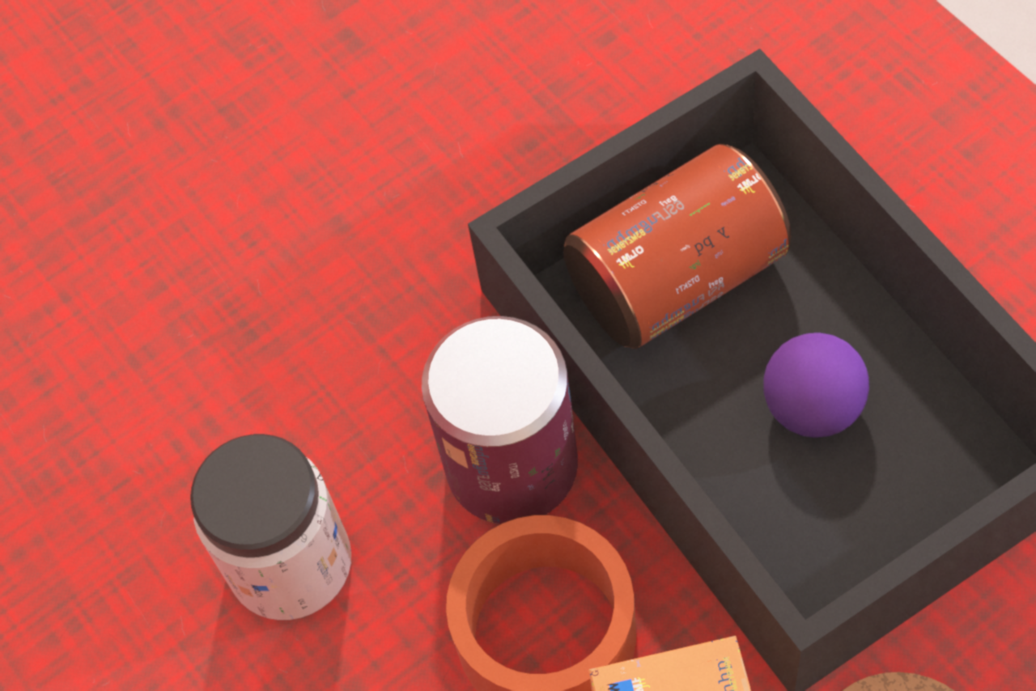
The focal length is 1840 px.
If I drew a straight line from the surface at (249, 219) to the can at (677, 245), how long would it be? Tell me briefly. Looks like 27.8 cm.
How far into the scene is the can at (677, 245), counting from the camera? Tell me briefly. Close to 99.9 cm.
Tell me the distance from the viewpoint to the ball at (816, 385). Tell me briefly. Depth: 97.1 cm.
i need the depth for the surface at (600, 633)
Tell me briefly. 97.6 cm or so.
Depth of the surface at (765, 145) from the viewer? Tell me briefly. 109.5 cm from the camera.
